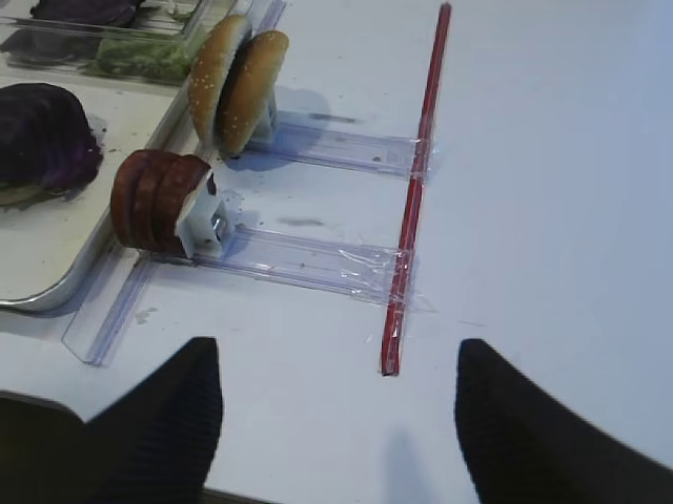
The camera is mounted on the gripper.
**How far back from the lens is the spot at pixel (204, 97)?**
33.3 centimeters.

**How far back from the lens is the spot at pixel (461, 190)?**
37.8 centimeters.

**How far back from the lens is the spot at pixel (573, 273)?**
33.6 centimeters.

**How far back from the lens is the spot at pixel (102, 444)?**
7.5 centimeters.

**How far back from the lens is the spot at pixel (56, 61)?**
45.3 centimeters.

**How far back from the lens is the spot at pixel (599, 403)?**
28.6 centimeters.

